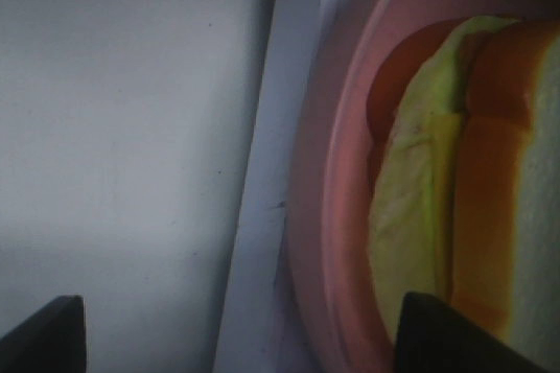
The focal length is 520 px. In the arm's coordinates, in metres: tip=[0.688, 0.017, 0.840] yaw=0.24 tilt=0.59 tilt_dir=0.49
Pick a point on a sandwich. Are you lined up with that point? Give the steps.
Sandwich: pixel (451, 207)
Spot straight below the gripper: (102, 233)
Gap right in the picture ≈ 0.096 m
Gap up in the picture ≈ 0.014 m
Picture right, in the arm's axes = (cos(yaw), sin(yaw)) = (cos(0.24), sin(0.24)) = (0.971, 0.238)
Picture up, in the arm's axes = (-sin(yaw), cos(yaw)) = (-0.238, 0.971)
Move = gap right × picture right + gap up × picture up = 0.096 × (0.971, 0.238) + 0.014 × (-0.238, 0.971) = (0.090, 0.036) m
New position = tip + move = (0.688, 0.017) + (0.090, 0.036) = (0.778, 0.053) m
Distance to move = √(0.090² + 0.036²) = 0.097 m
Lined up (within 0.02 m)? 0.097 ≥ 0.02, so no
